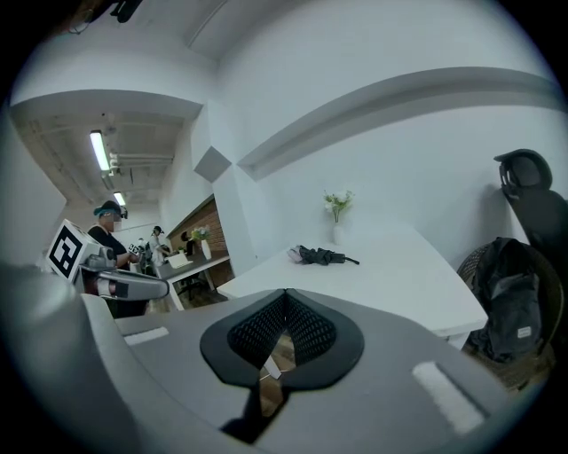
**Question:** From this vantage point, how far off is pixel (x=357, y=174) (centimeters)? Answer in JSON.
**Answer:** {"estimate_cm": 64.6}

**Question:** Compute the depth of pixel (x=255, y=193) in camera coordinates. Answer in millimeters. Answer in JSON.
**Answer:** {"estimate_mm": 1053}

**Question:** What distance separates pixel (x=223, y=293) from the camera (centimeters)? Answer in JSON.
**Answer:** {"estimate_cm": 48.9}

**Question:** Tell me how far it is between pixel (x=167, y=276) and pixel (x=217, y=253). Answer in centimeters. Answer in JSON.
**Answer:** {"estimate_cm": 67.6}

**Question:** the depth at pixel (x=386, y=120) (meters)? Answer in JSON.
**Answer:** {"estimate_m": 0.487}

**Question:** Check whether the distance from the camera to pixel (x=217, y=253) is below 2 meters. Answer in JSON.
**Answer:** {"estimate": true}

